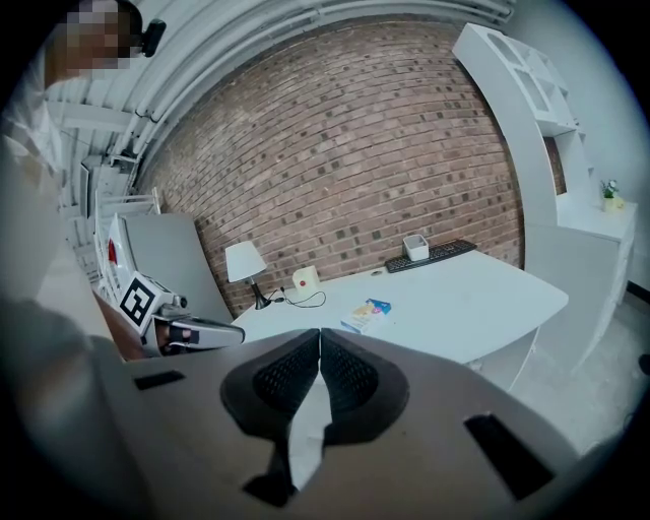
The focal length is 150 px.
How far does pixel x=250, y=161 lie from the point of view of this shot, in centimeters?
82 centimeters
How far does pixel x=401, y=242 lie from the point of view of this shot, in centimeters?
75 centimeters
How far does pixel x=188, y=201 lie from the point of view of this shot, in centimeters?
100 centimeters
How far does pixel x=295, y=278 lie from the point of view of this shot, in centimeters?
82 centimeters
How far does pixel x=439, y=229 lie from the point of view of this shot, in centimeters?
69 centimeters
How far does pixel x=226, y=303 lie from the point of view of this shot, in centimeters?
114 centimeters
